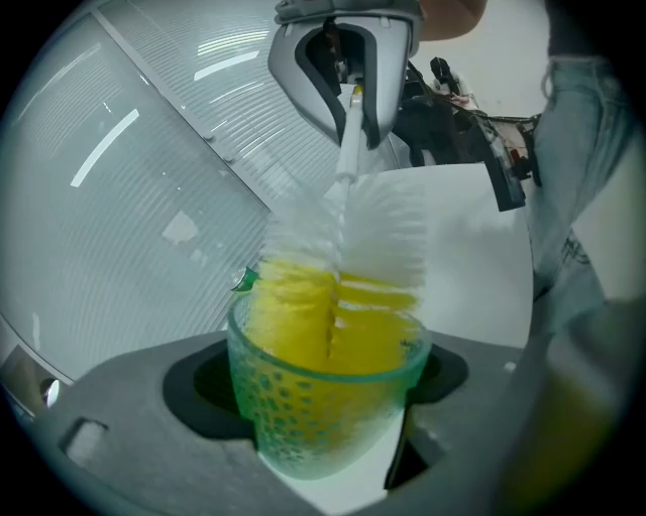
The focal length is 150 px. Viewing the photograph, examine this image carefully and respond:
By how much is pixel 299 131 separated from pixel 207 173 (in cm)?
40.5

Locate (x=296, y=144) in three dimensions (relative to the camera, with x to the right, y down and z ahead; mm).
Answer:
(-113, -447, 540)

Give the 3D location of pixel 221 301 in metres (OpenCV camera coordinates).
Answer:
(-0.367, 0.175, 0.472)

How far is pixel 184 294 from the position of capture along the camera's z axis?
15.03 inches

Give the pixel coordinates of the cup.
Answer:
(326, 407)

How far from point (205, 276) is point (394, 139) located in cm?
155.0

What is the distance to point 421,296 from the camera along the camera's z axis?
190mm

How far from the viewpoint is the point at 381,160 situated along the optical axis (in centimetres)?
96.9

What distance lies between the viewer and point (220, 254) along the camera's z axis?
450 millimetres

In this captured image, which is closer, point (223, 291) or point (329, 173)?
point (223, 291)

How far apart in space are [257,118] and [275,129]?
0.254 ft

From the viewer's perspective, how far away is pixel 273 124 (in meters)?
0.459

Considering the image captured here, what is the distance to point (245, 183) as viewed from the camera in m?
0.448

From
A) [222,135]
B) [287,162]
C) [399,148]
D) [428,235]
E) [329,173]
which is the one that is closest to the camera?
[428,235]

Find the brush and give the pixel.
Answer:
(338, 253)

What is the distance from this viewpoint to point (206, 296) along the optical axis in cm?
43.3

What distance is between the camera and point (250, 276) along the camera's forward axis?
0.314 m

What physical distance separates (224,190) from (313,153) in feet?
1.342

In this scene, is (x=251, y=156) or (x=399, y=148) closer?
(x=251, y=156)
